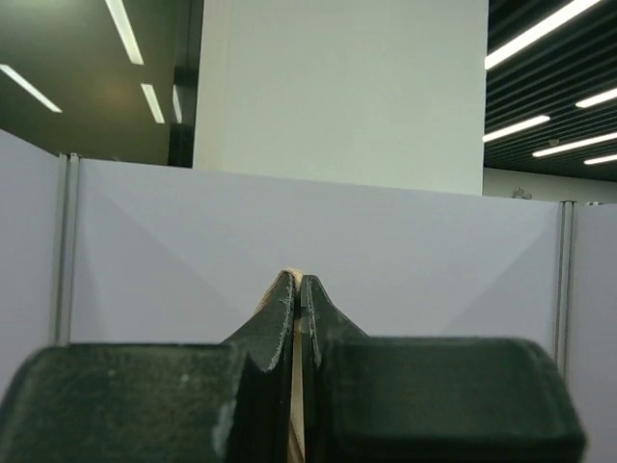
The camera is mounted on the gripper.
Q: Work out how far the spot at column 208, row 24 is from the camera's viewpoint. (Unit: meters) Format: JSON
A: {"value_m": 0.92}
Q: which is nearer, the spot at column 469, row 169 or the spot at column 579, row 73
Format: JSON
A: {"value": "spot at column 469, row 169"}
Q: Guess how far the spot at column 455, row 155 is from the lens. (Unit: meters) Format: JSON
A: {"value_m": 1.00}
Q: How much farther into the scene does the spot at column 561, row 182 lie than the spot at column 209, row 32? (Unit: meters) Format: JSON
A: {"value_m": 2.86}
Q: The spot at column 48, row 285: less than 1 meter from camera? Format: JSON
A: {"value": true}
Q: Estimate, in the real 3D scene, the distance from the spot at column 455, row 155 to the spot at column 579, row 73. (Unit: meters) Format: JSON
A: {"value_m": 1.89}
